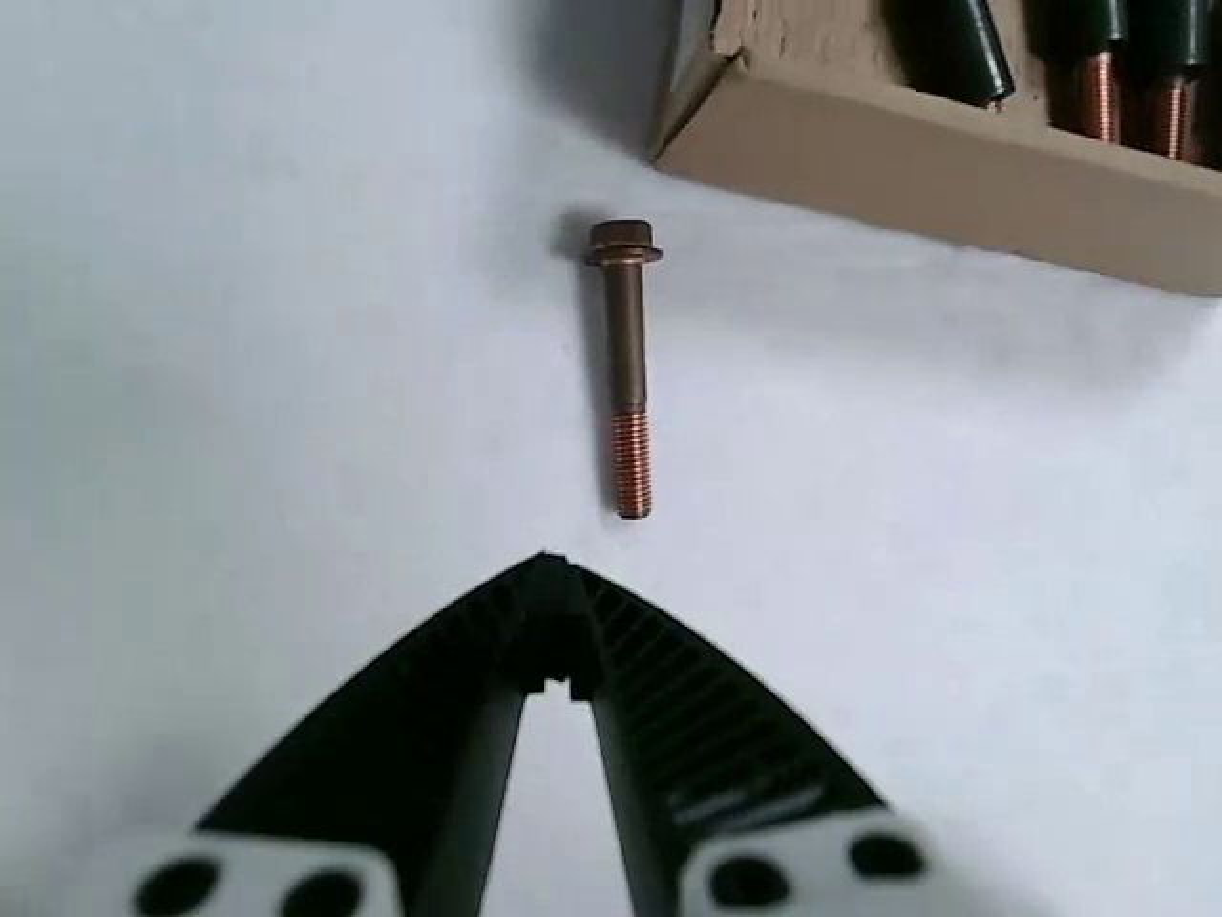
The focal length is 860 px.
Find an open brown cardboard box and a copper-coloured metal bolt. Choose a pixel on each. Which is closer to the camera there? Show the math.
Open brown cardboard box: pixel (917, 161), depth ≈ 20.1 cm
Copper-coloured metal bolt: pixel (625, 365), depth ≈ 22.6 cm
Compare the depths: 20.1 < 22.6
Answer: open brown cardboard box
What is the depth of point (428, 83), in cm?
23.1
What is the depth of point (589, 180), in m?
0.24
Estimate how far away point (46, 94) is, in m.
0.21
